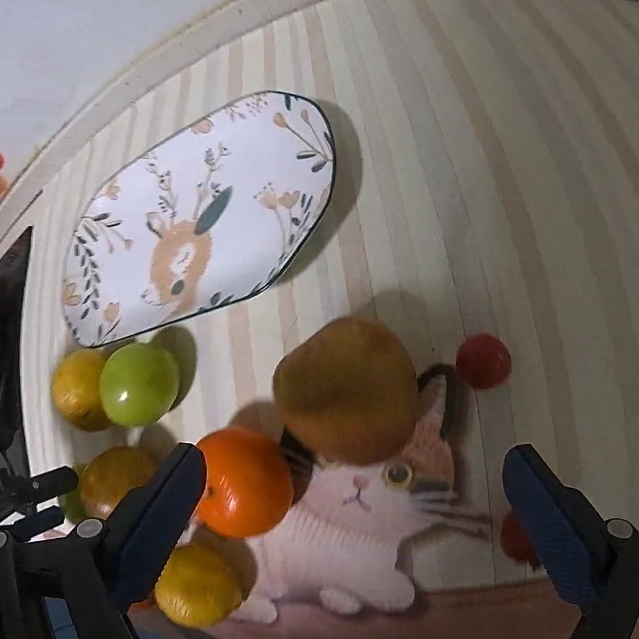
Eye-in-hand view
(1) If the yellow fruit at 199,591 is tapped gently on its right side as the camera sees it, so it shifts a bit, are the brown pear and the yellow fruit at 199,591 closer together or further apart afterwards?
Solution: further apart
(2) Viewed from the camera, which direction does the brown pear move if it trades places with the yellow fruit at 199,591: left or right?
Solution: left
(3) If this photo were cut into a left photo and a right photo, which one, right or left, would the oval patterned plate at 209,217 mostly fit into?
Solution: left
